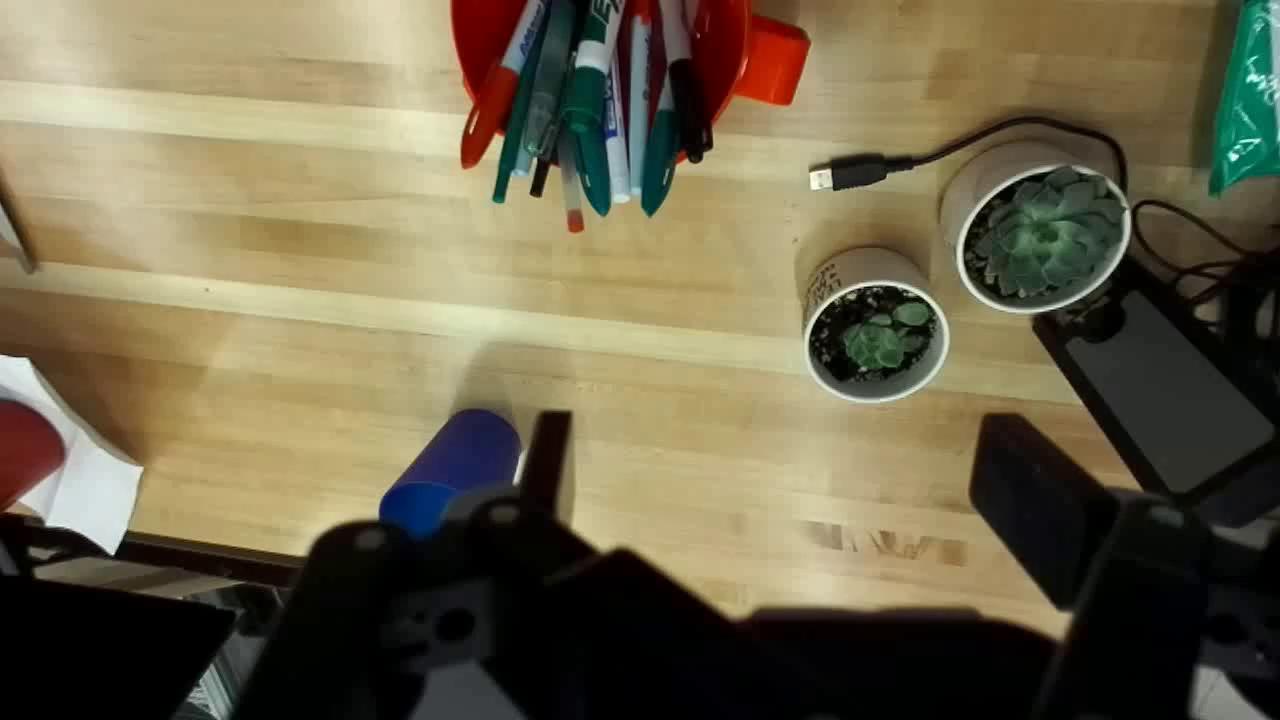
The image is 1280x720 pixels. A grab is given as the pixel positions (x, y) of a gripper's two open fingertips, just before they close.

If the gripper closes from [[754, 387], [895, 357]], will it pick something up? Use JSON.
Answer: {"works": false, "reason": "finger_hits_object"}

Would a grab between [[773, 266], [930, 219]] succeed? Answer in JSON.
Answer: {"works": false, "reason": "slips"}

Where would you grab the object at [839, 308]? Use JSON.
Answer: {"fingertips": [[795, 334], [944, 297]]}

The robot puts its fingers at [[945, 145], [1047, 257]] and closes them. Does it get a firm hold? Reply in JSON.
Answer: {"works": false, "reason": "finger_hits_object"}

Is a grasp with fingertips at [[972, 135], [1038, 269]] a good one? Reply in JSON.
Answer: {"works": false, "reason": "finger_hits_object"}

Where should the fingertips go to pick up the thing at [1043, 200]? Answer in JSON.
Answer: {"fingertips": [[957, 278], [1095, 156]]}

